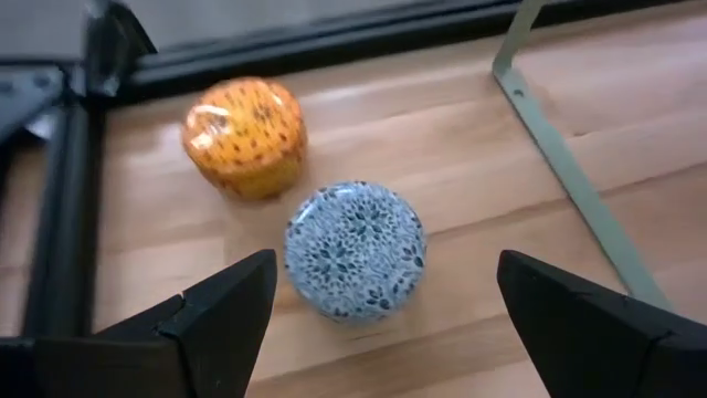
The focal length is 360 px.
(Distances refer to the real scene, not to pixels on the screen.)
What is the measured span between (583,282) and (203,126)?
0.17 m

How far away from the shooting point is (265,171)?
0.18m

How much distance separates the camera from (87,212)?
0.20 m

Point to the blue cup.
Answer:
[354,251]

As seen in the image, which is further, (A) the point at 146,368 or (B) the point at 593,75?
(B) the point at 593,75

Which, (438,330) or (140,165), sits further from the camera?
(140,165)

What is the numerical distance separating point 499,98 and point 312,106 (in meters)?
0.14

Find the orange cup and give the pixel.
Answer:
[244,135]

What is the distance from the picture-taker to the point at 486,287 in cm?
20.1

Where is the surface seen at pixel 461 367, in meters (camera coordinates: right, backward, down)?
(0.053, -0.182, 0.085)

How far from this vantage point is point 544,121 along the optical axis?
10.02 inches

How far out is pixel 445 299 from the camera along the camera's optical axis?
198mm

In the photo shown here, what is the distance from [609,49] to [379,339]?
29.8 cm

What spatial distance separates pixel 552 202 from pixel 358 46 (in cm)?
16.6

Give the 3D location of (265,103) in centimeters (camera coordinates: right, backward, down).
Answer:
(-4.7, -18.6, -5.1)

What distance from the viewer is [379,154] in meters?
0.24

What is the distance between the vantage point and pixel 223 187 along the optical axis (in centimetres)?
18.8

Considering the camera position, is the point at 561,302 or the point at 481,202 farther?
the point at 481,202

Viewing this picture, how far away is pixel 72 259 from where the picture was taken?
0.597 feet
